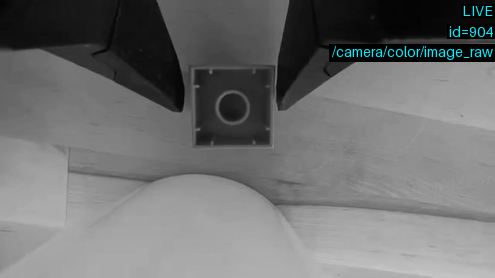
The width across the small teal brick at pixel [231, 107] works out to 3.1 cm.
